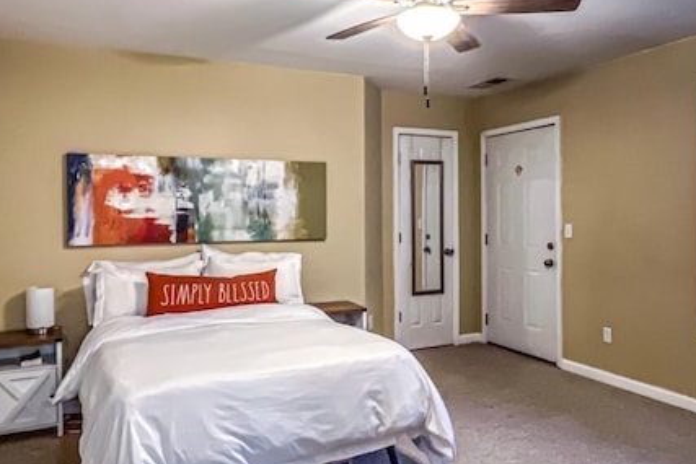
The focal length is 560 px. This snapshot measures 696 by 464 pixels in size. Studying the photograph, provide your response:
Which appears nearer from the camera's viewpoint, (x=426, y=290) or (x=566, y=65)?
(x=566, y=65)

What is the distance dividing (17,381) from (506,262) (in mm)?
3985

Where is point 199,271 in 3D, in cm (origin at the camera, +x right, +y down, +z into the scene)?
(-100, 26, 384)

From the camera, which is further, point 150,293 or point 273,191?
point 273,191

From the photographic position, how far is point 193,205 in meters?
4.07

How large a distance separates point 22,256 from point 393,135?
10.3 ft

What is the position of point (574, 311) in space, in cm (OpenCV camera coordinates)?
(184, 65, 453)

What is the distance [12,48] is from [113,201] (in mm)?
1128

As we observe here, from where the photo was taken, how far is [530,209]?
16.3 ft

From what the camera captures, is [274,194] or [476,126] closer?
[274,194]

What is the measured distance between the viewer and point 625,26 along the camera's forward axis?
3335 millimetres

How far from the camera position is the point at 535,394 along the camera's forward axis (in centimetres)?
402

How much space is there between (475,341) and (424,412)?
10.4ft

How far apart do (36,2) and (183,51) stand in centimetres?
103

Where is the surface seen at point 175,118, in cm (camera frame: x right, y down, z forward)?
(-123, -81, 405)

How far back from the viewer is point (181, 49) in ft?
12.6

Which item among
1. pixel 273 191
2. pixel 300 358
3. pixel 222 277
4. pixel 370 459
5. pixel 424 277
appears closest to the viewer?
pixel 300 358

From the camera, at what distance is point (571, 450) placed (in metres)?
3.08

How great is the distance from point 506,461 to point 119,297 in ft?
8.00

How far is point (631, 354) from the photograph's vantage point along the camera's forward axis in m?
4.05

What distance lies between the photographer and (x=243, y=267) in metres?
3.86

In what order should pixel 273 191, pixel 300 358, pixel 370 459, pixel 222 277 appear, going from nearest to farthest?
pixel 300 358
pixel 370 459
pixel 222 277
pixel 273 191

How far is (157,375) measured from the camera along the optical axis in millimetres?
2273
